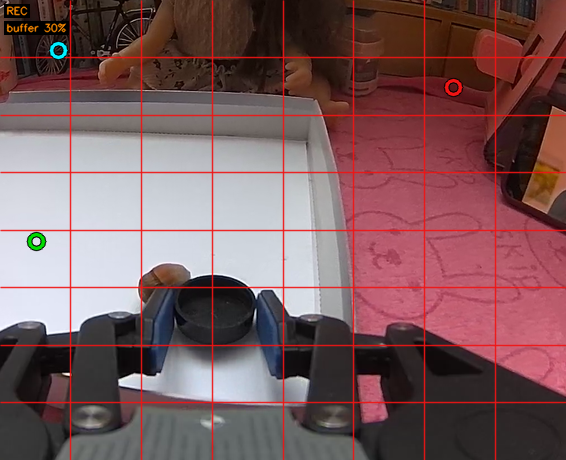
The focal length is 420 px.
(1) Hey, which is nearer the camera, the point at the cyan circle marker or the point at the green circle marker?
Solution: point at the green circle marker
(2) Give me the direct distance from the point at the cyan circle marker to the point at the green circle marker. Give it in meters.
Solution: 0.306
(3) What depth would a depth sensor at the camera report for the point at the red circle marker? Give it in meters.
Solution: 0.414
